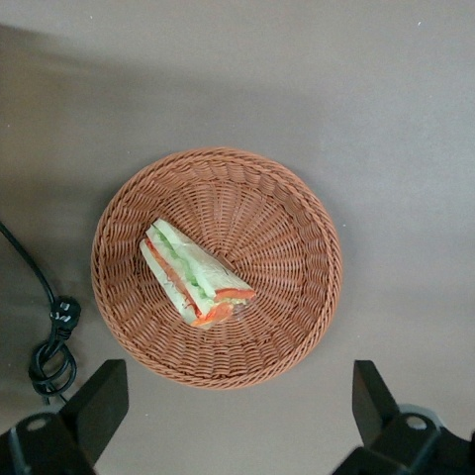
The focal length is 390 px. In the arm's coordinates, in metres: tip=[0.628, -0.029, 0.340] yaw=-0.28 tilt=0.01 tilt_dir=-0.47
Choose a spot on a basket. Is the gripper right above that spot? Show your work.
Basket: pixel (237, 202)
Spot straight below the gripper: (258, 241)
Offset right in the image ≈ -0.026 m
Offset up in the image ≈ 0.050 m
Image right, in the arm's axes = (cos(yaw), sin(yaw)) = (cos(-0.28), sin(-0.28)) = (0.961, -0.276)
Image up, in the arm's axes = (-sin(yaw), cos(yaw)) = (0.276, 0.961)
Move = offset right × image right + offset up × image up = -0.026 × (0.961, -0.276) + 0.050 × (0.276, 0.961) = (-0.011, 0.055) m
Target = tip + move = (0.628, -0.029) + (-0.011, 0.055) = (0.617, 0.026) m
Length of the move = √((-0.011)² + 0.055²) = 0.056 m
Lined up (within 0.02 m)? 0.056 ≥ 0.02, so no
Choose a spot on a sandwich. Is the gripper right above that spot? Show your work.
Sandwich: pixel (202, 289)
Spot straight below the gripper: (258, 241)
Offset right in the image ≈ -0.056 m
Offset up in the image ≈ -0.033 m
Image right, in the arm's axes = (cos(yaw), sin(yaw)) = (cos(-0.28), sin(-0.28)) = (0.961, -0.276)
Image up, in the arm's axes = (-sin(yaw), cos(yaw)) = (0.276, 0.961)
Move = offset right × image right + offset up × image up = -0.056 × (0.961, -0.276) + (-0.033) × (0.276, 0.961) = (-0.063, -0.016) m
Target = tip + move = (0.628, -0.029) + (-0.063, -0.016) = (0.565, -0.045) m
Length of the move = √((-0.063)² + (-0.016)²) = 0.065 m
Lined up (within 0.02 m)? 0.065 ≥ 0.02, so no
